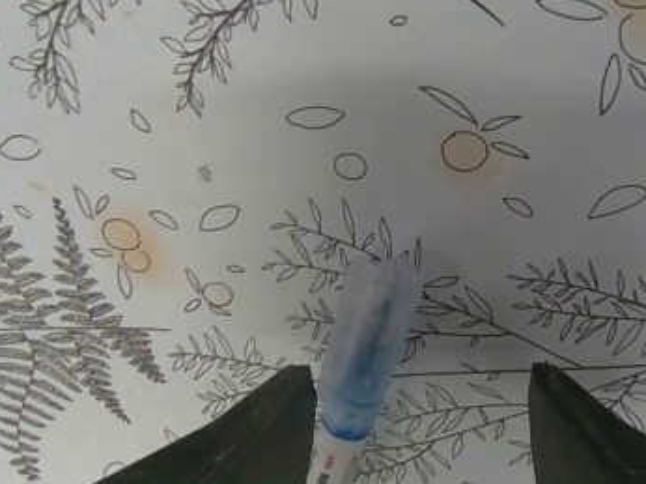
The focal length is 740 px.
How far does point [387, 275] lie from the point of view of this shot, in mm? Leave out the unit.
147
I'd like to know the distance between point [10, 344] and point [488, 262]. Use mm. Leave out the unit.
124
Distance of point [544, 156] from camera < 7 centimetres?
No
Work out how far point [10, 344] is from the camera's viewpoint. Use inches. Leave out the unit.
7.6
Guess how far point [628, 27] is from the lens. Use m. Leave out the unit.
0.116
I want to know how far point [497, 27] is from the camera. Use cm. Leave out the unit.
12.3
